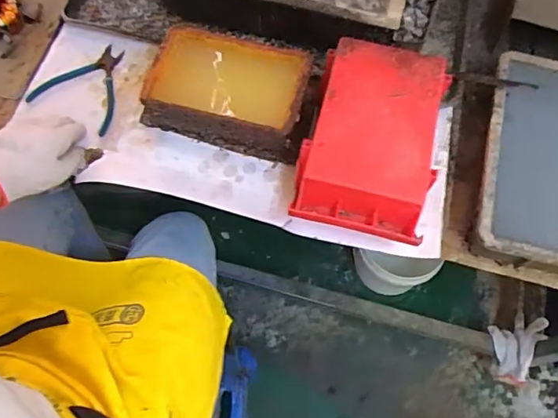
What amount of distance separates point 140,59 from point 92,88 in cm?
8.3

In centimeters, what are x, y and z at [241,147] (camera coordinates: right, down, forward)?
(-5.1, -8.4, 69.0)

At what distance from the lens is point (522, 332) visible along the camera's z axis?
49.72 inches

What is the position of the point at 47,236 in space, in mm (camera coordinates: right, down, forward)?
(-327, 39, 715)

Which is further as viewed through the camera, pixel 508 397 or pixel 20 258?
pixel 508 397

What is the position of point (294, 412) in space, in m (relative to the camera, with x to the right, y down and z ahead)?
(0.040, 0.524, 1.296)

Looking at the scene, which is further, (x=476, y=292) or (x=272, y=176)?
(x=476, y=292)

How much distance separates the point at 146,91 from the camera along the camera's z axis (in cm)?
65.1

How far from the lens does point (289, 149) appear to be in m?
0.684

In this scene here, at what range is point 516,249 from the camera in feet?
1.919

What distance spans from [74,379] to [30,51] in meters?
0.514

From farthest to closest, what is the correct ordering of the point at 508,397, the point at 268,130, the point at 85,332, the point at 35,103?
1. the point at 508,397
2. the point at 35,103
3. the point at 268,130
4. the point at 85,332

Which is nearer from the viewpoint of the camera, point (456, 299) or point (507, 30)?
point (507, 30)

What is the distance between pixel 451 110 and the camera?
723 mm

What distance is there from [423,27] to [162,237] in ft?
1.537

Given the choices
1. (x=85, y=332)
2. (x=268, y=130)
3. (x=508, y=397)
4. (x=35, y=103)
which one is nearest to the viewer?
(x=85, y=332)

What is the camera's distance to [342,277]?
1.481 meters

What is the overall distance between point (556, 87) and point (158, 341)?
0.627 meters

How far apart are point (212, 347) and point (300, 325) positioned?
78.5 centimetres

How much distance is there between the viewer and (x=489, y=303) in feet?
4.780

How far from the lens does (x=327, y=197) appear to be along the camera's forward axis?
0.575 m

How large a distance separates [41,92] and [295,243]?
0.902 meters

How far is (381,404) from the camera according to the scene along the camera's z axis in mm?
1307
